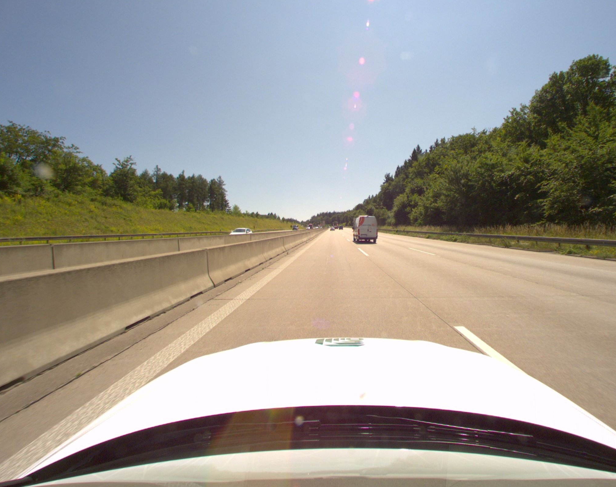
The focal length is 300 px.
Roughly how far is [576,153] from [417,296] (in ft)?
93.1

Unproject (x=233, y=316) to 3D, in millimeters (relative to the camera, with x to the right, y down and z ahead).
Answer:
(-1315, 1289, 5603)

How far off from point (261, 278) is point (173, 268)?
3.69 meters

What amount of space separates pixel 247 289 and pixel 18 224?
34.3 m

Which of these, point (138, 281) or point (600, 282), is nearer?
point (138, 281)

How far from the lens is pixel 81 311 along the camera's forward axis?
4155 millimetres

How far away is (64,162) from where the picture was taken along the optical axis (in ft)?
272

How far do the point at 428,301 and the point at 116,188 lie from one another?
90782 millimetres

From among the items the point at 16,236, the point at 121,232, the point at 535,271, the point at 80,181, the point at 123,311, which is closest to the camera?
the point at 123,311

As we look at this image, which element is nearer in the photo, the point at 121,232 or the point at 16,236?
the point at 16,236

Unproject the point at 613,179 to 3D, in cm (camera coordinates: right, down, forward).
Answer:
(2291, -469, 1989)

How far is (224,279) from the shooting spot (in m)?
8.84

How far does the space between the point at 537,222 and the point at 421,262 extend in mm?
19485

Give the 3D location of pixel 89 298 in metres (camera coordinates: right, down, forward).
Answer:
(-2.86, 0.70, 4.27)

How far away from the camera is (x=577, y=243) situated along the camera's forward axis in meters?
15.1

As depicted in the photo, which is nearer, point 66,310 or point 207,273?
point 66,310

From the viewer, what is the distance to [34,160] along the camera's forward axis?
68895 millimetres

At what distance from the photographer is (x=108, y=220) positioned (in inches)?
1699

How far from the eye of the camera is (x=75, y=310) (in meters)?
4.07

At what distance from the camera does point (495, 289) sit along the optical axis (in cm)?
707

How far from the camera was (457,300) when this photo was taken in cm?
615

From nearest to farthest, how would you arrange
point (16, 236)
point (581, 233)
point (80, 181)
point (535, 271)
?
point (535, 271), point (581, 233), point (16, 236), point (80, 181)

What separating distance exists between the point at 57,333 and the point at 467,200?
39898mm
